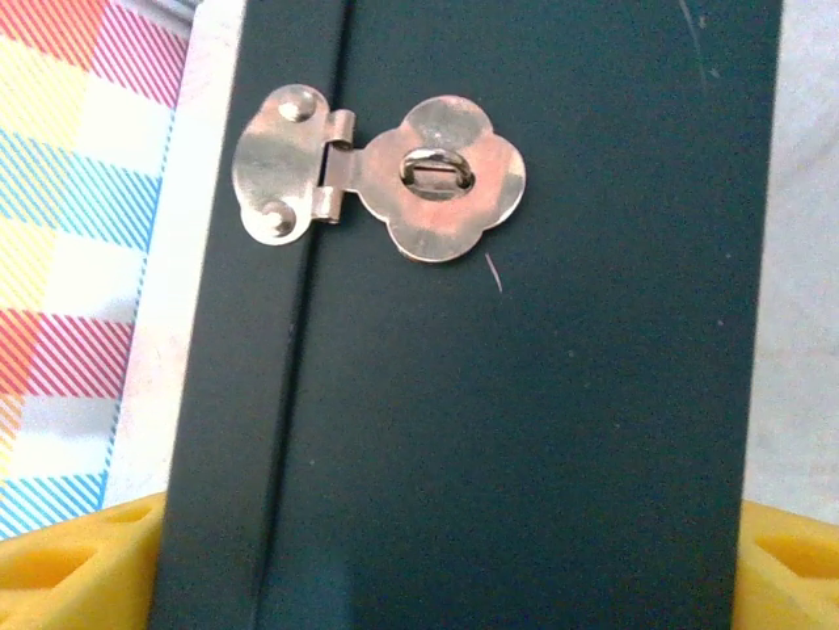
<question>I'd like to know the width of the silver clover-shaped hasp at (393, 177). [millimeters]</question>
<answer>21 mm</answer>
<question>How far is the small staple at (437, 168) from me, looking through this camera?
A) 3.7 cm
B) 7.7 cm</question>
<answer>B) 7.7 cm</answer>
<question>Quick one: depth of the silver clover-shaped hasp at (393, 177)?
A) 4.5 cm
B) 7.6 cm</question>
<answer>B) 7.6 cm</answer>
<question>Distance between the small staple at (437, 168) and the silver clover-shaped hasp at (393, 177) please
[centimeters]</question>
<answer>0.7 cm</answer>
